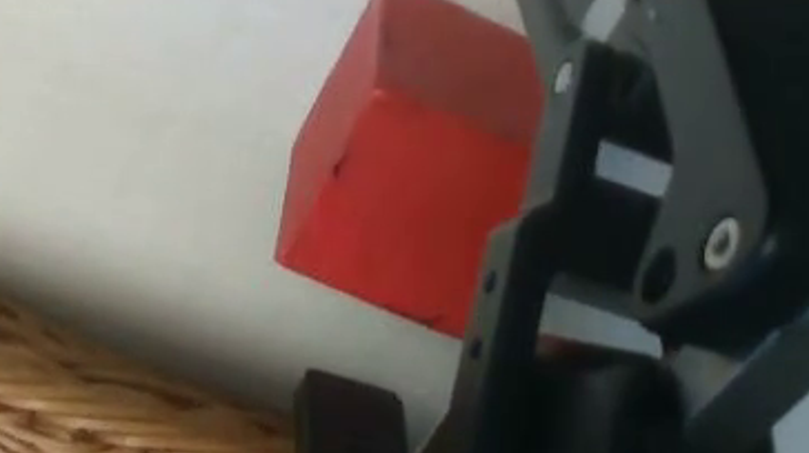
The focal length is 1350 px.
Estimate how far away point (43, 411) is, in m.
0.305
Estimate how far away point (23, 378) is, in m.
0.303
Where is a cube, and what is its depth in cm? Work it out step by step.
Location: (410, 185)
Endpoints: (353, 294), (477, 16)
Size in pixels = √((477 − 353)² + (294 − 16)²) = 304 px
Real size ≈ 6.5 cm
Depth = focal length × real size / size in pixels = 1350 × 6.5 / 304 = 28.9 cm
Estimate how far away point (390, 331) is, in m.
0.353
